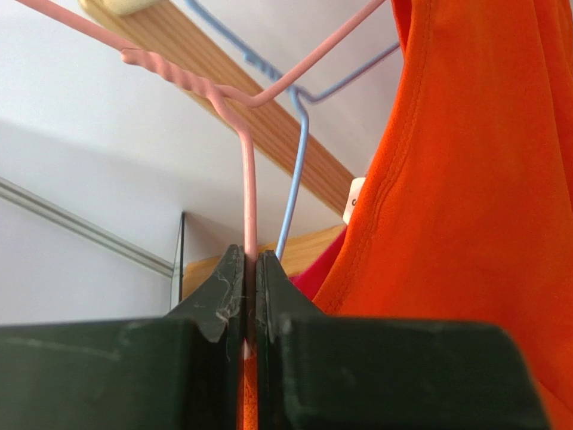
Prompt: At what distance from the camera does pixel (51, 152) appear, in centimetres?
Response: 67.2 centimetres

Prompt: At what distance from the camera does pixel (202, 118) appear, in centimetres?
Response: 57.6 centimetres

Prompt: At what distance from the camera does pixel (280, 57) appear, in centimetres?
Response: 47.3 centimetres

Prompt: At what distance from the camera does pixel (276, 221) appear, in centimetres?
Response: 80.8 centimetres

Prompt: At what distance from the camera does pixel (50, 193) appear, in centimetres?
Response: 79.6 centimetres

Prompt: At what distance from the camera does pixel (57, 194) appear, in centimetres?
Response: 79.9 centimetres

